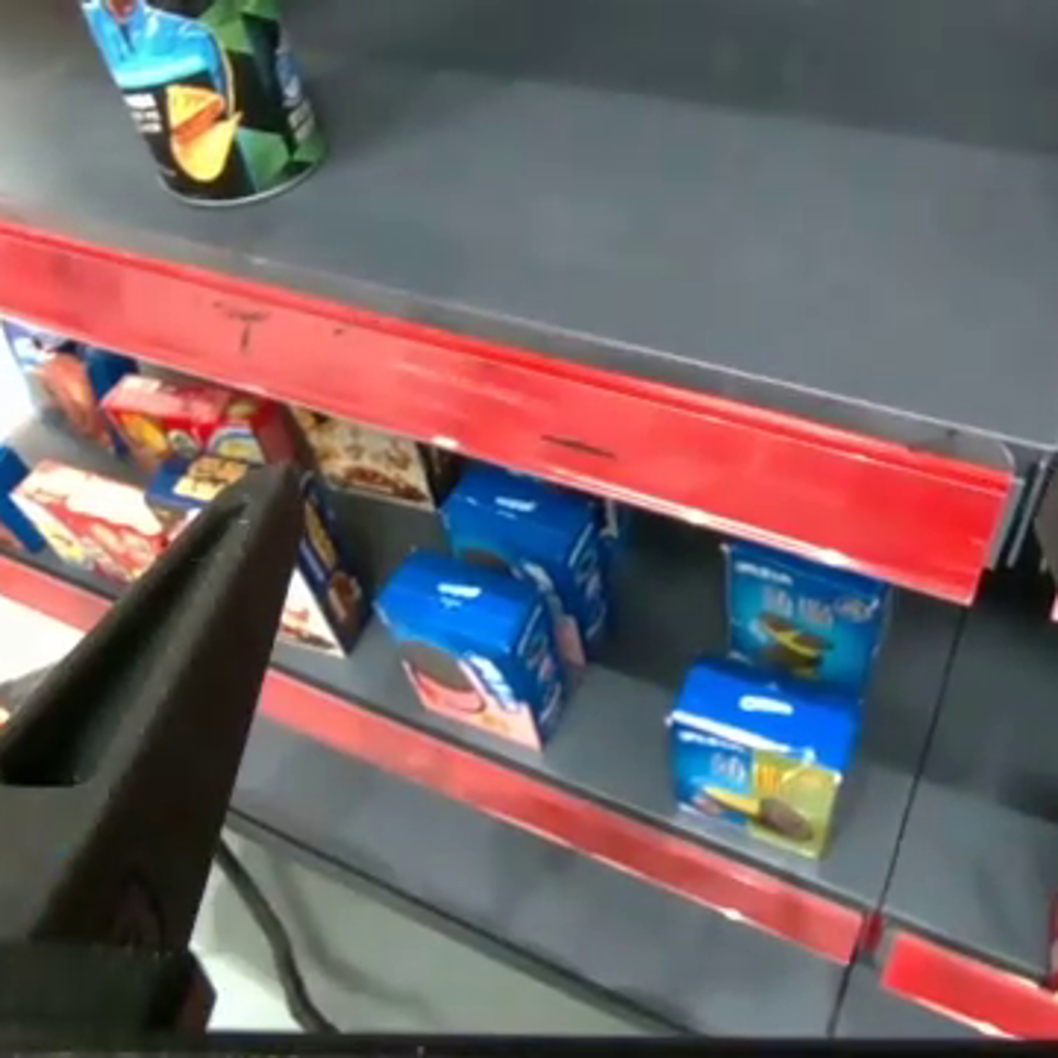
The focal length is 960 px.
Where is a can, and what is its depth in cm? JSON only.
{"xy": [198, 60], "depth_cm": 32.1}
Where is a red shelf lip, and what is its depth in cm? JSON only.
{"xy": [703, 877], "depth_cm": 62.2}
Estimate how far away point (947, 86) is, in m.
0.358
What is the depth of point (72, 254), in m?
0.364
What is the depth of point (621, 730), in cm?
65.6
